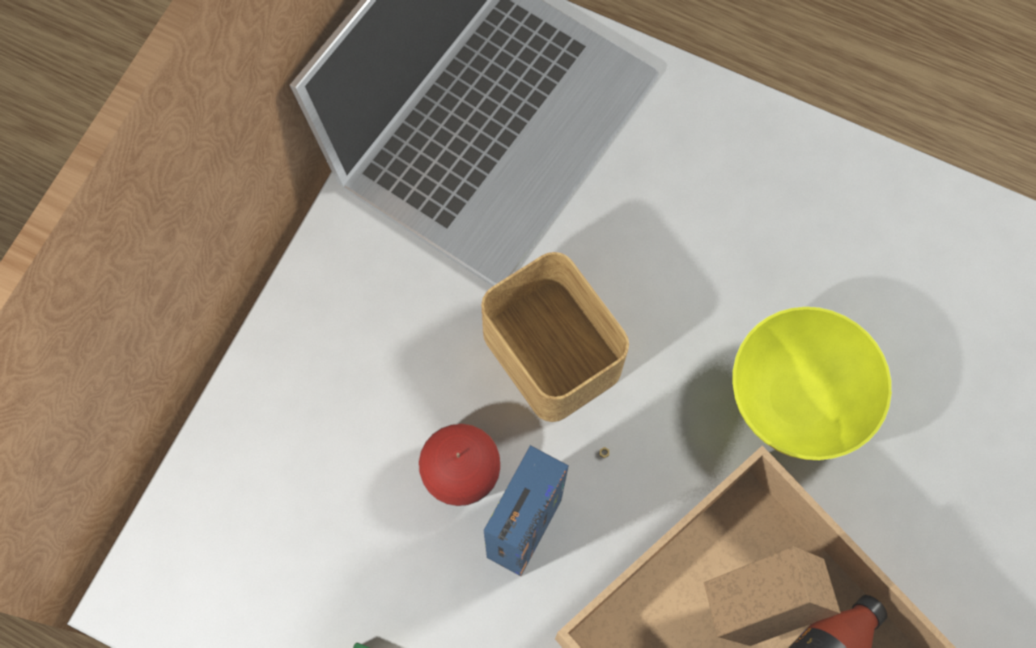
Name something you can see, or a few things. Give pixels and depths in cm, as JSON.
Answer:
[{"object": "box", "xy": [525, 510], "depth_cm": 110.9}, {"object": "laptop", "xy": [468, 117], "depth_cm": 140.0}]

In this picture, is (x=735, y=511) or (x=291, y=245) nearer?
(x=735, y=511)

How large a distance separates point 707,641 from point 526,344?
1.125ft

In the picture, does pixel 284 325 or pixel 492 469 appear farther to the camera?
pixel 284 325

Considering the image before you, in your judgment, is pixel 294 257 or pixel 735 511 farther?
pixel 294 257

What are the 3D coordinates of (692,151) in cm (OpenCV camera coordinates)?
(18.9, -18.7, 140.2)

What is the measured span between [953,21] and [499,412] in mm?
1340

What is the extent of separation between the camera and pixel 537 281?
1325 millimetres

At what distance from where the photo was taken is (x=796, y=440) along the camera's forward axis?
129.2 centimetres

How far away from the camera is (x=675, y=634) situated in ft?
4.067

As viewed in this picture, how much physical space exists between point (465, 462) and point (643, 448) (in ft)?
0.629

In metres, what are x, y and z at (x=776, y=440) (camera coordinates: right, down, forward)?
(0.255, 0.115, 1.281)

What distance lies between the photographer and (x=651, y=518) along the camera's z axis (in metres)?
1.277

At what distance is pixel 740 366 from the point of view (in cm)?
128.8

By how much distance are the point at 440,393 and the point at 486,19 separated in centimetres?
42.7

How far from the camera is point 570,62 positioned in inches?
55.92

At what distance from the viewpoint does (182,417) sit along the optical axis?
1.355 meters

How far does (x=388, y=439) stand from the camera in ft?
4.267
